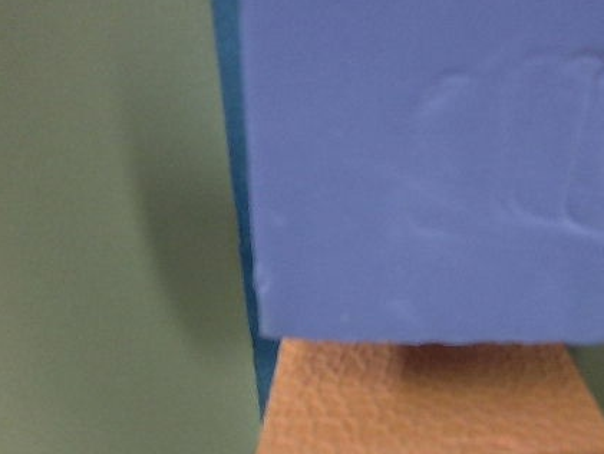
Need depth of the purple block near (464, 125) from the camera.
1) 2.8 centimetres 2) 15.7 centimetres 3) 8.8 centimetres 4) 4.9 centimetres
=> 3) 8.8 centimetres
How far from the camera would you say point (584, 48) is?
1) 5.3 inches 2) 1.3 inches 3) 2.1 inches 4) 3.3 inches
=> 4) 3.3 inches
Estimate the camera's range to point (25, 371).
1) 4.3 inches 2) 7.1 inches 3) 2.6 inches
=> 2) 7.1 inches
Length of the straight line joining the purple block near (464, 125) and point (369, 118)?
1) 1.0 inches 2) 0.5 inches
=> 2) 0.5 inches
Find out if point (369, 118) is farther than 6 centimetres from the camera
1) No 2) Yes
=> 2) Yes
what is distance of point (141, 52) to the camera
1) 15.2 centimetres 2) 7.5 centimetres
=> 1) 15.2 centimetres
